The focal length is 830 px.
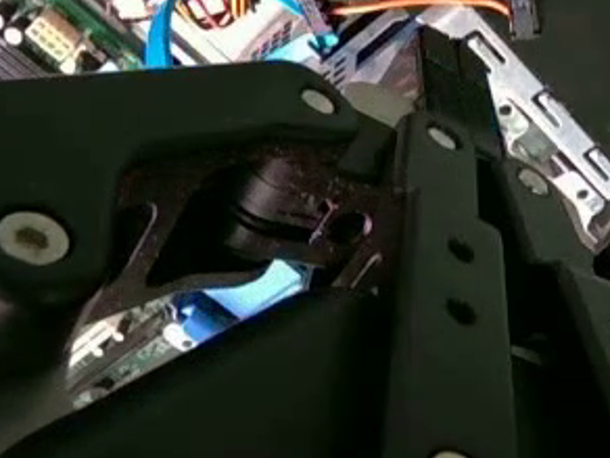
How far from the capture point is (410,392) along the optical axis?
7.2 centimetres

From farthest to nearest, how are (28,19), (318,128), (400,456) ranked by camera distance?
(28,19) > (318,128) > (400,456)

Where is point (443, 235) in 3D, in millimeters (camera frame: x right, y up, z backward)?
(16, -1, -95)

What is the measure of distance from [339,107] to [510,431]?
5.7 centimetres

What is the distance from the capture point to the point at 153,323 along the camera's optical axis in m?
0.465

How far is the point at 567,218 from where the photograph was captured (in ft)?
0.395

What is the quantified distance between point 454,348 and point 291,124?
0.133ft

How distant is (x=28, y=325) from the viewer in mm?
72

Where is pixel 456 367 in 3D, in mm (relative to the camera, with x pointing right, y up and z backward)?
(14, -13, -77)

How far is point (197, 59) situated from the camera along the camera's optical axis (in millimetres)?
377

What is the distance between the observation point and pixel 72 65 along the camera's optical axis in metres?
0.367

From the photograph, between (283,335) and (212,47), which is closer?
(283,335)

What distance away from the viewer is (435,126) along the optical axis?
122mm

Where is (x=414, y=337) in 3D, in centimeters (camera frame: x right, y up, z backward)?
(1.0, -1.0, -7.9)

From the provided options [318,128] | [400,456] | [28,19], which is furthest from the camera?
[28,19]

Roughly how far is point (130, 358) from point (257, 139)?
398mm

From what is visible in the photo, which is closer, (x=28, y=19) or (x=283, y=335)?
(x=283, y=335)

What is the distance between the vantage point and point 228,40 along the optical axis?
0.370 metres

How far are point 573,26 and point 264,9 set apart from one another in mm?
199

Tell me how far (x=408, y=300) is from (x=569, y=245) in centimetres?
4.1

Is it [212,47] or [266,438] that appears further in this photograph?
[212,47]

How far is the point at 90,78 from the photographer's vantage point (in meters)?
0.096
